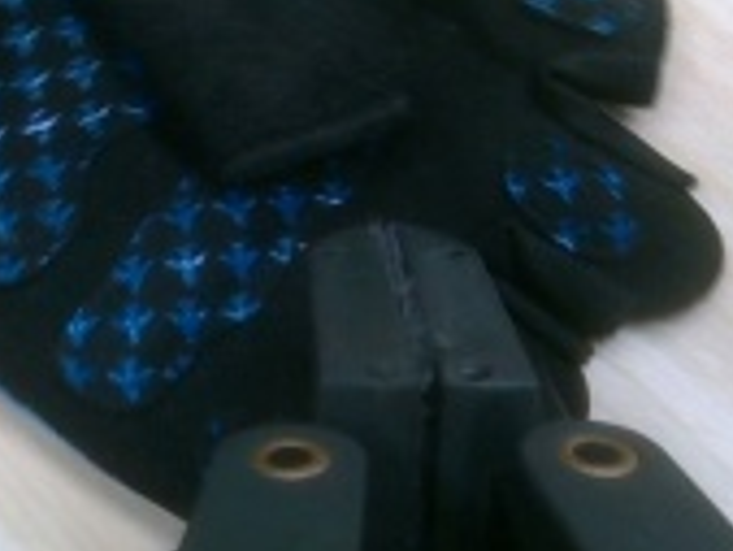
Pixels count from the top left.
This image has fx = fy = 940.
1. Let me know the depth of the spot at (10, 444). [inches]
Around 4.4 inches.
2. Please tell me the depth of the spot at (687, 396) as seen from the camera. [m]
Depth: 0.118 meters.
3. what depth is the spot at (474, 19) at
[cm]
Looks like 12.4 centimeters.
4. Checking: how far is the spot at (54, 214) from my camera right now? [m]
About 0.113 meters from the camera.
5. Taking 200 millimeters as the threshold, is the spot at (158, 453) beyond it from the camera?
No
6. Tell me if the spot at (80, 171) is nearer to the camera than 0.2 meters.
Yes
